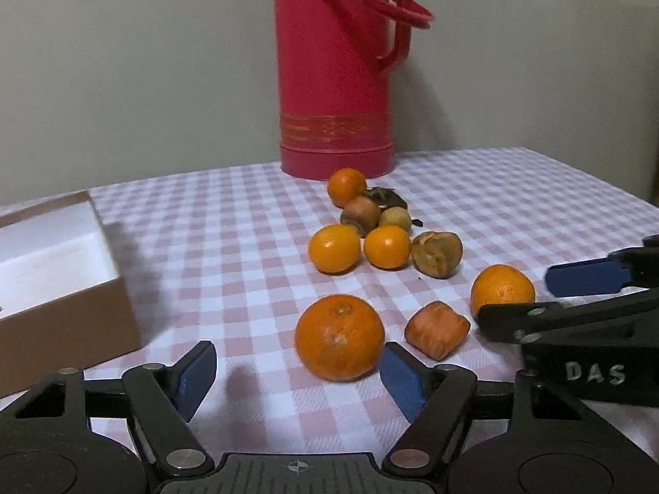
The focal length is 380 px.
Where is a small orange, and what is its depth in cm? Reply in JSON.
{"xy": [339, 333], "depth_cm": 16.3}
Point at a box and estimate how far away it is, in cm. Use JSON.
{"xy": [19, 296], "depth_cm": 24.5}
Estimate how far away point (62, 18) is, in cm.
41.2
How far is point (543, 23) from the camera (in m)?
0.530
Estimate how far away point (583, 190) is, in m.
0.414
